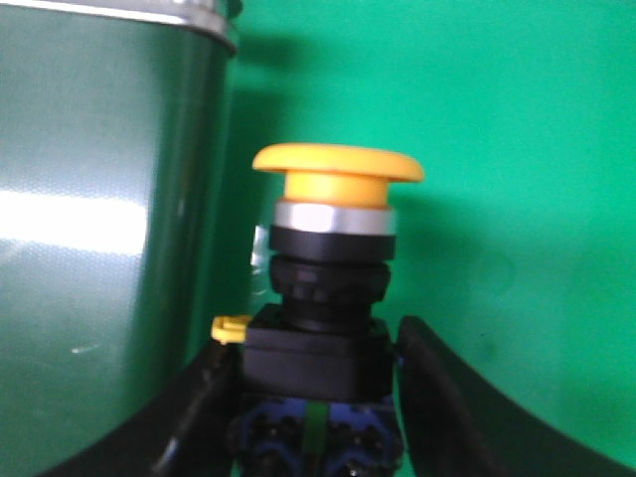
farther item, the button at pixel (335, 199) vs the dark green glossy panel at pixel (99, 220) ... the dark green glossy panel
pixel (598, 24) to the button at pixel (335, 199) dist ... 7 inches
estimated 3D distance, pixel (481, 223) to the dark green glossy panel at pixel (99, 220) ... 5 inches
